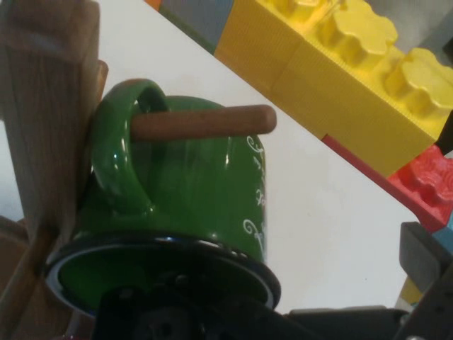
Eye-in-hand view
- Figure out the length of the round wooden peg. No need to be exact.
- 5 cm
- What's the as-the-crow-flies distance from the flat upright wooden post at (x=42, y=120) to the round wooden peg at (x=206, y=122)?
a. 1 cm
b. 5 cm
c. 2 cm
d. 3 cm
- b
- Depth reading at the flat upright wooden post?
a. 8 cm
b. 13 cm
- b
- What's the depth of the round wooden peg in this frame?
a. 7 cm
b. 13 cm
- b
